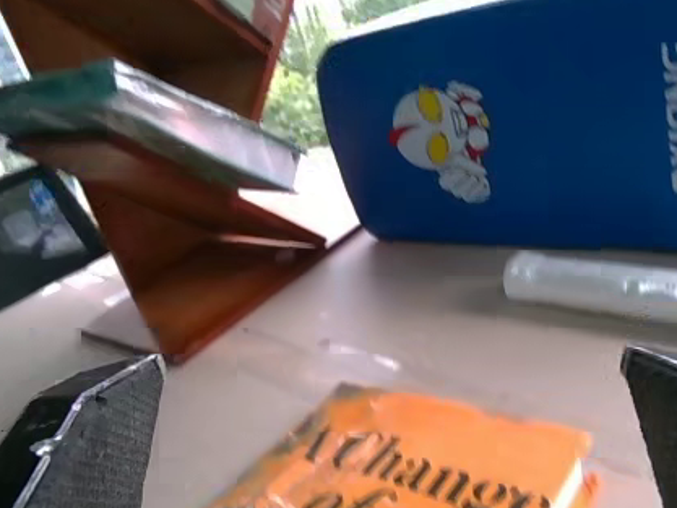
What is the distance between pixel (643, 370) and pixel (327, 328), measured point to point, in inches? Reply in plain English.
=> The 3D distance between pixel (643, 370) and pixel (327, 328) comes to 12.6 inches.
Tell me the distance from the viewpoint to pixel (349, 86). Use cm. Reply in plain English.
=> The range from the camera to pixel (349, 86) is 44.2 centimetres.
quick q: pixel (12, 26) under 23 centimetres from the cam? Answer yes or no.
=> No
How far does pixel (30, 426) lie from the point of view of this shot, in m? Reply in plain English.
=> Seen from the camera, pixel (30, 426) lies at a depth of 0.072 metres.
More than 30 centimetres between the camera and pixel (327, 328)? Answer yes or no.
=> Yes
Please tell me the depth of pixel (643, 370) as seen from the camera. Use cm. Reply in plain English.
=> Pixel (643, 370) is at a depth of 9.6 centimetres.
